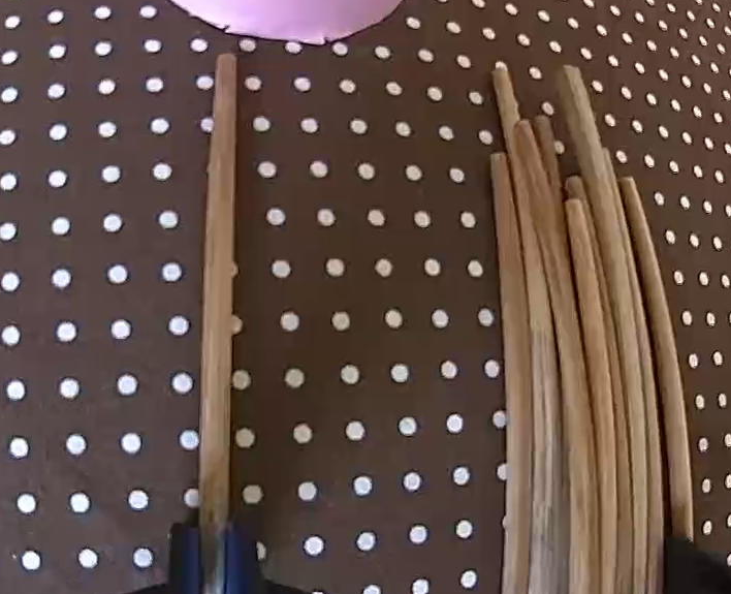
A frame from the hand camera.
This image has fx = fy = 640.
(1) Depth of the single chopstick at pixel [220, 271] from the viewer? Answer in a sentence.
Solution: I'd say 4.9 inches.
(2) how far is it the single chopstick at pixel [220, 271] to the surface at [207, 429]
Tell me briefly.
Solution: Around 1.2 inches.
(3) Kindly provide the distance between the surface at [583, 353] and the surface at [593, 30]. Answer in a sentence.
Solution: It's about 4.0 inches.
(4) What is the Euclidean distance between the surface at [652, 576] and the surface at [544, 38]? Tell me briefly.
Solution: Roughly 5.6 inches.
